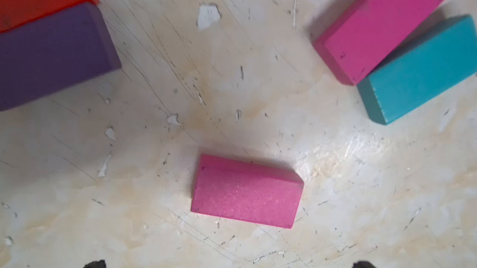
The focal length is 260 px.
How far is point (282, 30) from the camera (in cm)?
14.2
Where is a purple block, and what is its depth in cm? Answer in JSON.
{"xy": [42, 57], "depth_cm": 12.1}
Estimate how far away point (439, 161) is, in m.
0.17
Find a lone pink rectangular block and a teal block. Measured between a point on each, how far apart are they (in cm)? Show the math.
Lone pink rectangular block: pixel (246, 192), depth ≈ 14.5 cm
Teal block: pixel (422, 70), depth ≈ 13.9 cm
Offset across the image ≈ 11.2 cm
Depth offset = 14.5 - 13.9 = 0.6 cm
Distance = √(offset across the image² + depth offset²) = √(11.2² + 0.6²) = 11.2 cm
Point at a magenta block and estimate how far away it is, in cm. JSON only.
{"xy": [379, 26], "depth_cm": 13.2}
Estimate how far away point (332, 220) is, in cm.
17.1
